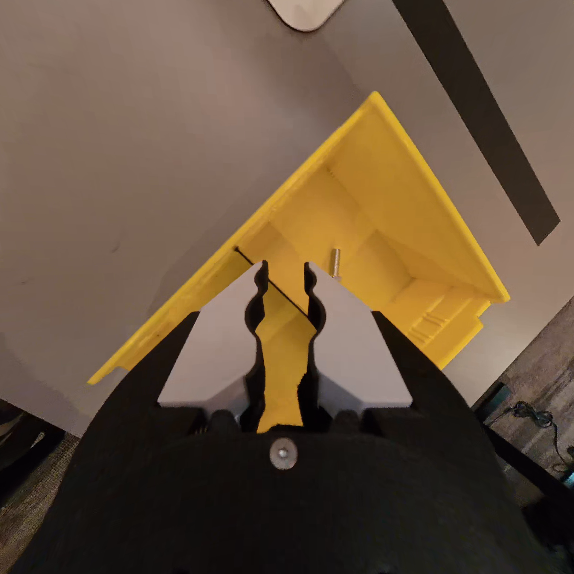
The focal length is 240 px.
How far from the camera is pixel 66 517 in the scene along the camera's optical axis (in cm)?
4.4

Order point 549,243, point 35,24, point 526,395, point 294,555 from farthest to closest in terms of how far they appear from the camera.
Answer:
point 526,395
point 549,243
point 35,24
point 294,555

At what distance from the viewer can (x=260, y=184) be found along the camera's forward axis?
25.7 centimetres

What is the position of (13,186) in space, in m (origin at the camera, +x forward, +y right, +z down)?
(0.217, -0.246, -0.090)

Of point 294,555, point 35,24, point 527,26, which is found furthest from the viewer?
point 527,26

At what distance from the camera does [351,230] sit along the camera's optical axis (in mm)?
284

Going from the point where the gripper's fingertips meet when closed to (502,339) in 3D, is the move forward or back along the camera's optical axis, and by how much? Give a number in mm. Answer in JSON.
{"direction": "forward", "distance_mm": 211}

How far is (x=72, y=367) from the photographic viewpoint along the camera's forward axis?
0.26m

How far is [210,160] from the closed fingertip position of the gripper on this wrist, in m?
0.17

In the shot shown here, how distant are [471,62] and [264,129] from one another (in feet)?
0.83

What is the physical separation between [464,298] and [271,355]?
219 millimetres

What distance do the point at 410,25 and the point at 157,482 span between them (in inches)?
16.03

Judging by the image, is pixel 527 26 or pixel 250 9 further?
pixel 527 26

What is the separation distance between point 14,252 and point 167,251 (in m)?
0.13

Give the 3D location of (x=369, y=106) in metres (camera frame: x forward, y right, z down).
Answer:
(0.168, 0.058, -0.126)

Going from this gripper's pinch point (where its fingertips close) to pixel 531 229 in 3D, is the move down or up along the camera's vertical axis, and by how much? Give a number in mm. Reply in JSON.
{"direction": "up", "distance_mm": 66}

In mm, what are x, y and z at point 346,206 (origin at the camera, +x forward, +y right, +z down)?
(277, 69, -93)

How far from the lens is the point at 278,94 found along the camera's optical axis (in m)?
0.24

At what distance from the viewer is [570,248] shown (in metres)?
0.36

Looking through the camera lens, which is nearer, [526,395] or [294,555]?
[294,555]

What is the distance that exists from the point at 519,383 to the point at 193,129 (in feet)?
6.39

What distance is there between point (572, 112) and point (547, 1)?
13.0cm

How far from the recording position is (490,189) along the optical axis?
0.31 m

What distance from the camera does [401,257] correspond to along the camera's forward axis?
29.8cm

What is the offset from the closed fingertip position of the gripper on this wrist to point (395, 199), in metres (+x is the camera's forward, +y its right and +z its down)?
(0.073, 0.101, -0.067)

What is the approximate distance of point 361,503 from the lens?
0.04 metres

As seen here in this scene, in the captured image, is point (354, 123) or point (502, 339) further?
point (502, 339)
